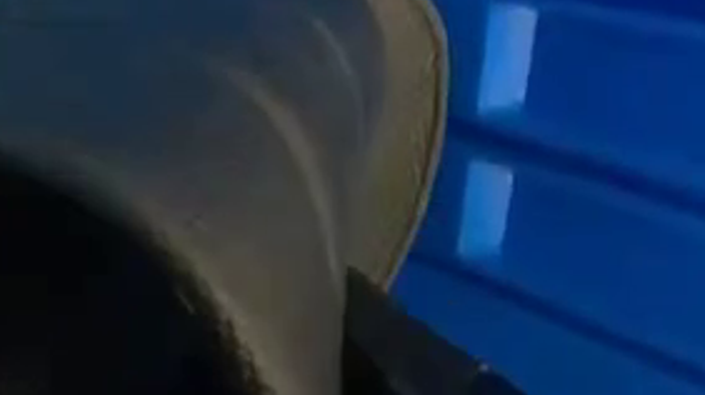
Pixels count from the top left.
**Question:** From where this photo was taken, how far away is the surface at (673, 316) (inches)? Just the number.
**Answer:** 5.7

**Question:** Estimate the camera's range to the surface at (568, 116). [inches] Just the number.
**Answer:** 5.7

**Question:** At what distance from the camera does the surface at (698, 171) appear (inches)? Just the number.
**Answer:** 5.3

